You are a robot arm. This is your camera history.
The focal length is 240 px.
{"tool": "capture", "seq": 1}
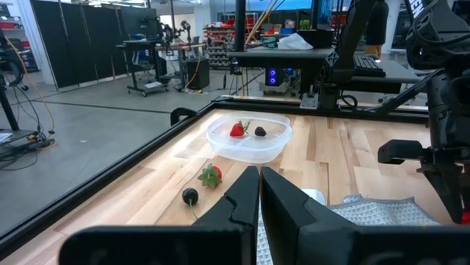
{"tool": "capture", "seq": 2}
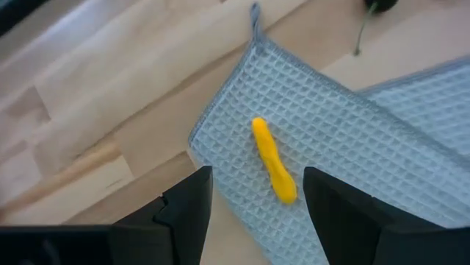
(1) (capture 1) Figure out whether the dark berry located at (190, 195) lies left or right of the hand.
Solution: left
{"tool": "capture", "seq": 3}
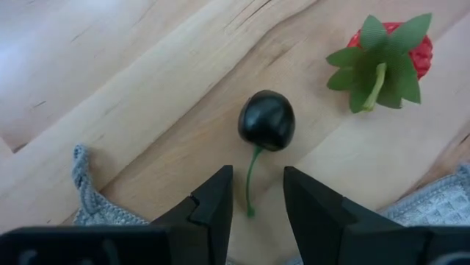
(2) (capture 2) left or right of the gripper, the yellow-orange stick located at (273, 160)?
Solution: right
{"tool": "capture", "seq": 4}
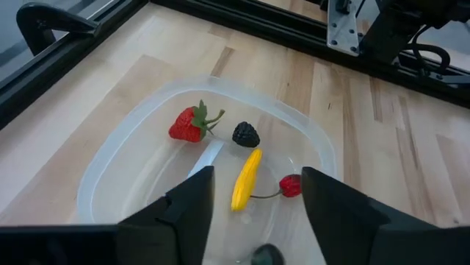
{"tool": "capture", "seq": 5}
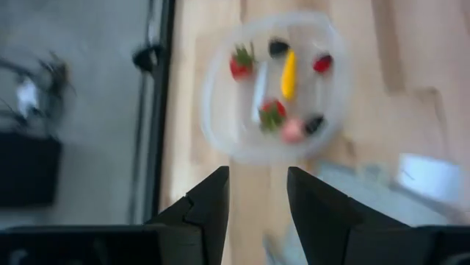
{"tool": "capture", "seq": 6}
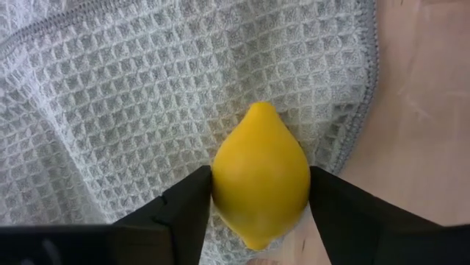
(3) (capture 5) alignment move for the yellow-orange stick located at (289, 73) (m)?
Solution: 0.052 right, 0.026 up
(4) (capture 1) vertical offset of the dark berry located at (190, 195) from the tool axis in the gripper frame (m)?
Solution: 0.152 down
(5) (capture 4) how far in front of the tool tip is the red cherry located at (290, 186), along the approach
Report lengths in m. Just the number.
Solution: 0.080
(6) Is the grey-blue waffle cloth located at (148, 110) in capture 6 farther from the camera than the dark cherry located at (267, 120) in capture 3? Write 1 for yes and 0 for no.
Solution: 1
